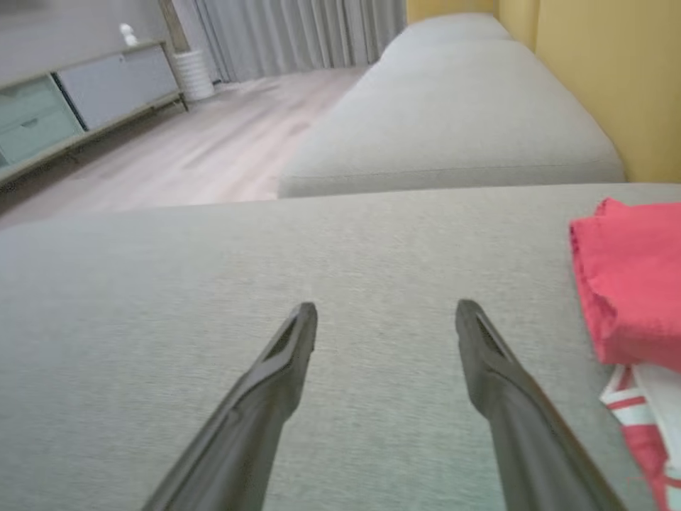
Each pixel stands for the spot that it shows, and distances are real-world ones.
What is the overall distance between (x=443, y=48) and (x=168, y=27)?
2831 mm

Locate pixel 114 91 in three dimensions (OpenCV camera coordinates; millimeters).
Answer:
(-1360, -991, 2311)

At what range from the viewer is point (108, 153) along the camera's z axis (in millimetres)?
2319

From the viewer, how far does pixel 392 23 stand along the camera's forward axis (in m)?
3.105

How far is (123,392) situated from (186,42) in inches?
140.55

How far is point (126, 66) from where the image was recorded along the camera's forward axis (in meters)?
2.394

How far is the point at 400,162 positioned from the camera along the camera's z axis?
536 millimetres

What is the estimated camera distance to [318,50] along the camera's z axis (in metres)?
3.402

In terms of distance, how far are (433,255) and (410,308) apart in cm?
6.2

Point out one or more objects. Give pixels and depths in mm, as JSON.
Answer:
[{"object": "low cabinet", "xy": [31, 106], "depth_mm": 1884}]

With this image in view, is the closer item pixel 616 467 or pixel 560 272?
pixel 616 467

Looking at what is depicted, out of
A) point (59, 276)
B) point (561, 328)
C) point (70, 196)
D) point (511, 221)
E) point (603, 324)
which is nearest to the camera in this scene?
point (603, 324)

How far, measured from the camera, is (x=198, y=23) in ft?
11.582

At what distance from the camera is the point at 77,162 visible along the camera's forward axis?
7.464ft

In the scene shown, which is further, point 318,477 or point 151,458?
point 151,458

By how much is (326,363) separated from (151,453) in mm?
103

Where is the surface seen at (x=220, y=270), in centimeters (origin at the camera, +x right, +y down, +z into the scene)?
(-10.1, 1.3, 31.0)

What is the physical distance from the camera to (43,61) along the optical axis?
2.240 meters
